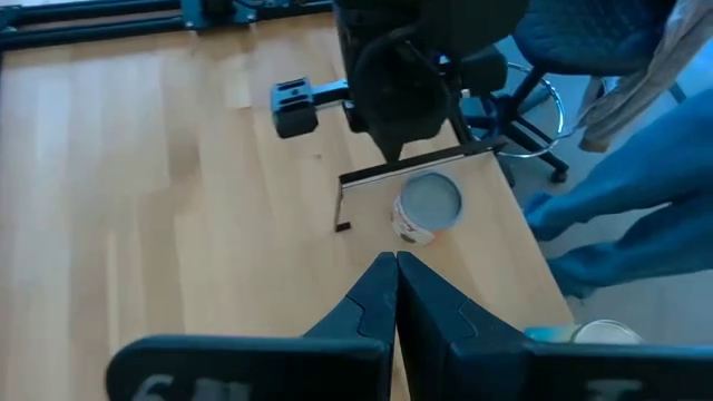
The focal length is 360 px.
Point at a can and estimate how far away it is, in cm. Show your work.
Pixel: (427, 212)
Edge pixels: (393, 229), (456, 184)
Apparent size = sqrt((456 - 393)**2 + (229 - 184)**2) = 77 px
Physical size ~ 8.1 cm
Distance from the camera = focal length * physical size / apparent size = 360 * 8.1 / 77 = 37.9 cm
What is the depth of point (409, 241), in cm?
39.4
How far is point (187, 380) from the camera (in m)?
0.04
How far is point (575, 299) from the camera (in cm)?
131.8
